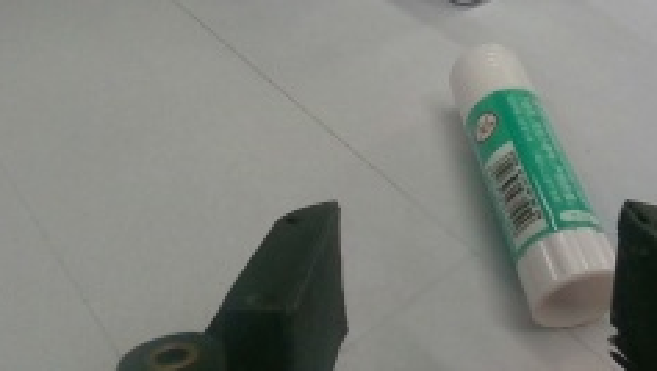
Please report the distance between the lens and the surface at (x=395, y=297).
about 16.5 cm
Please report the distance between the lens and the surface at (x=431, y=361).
about 15.1 cm
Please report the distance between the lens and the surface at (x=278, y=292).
about 7.6 cm
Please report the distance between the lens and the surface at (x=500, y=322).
about 15.6 cm
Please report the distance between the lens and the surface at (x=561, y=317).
about 14.6 cm
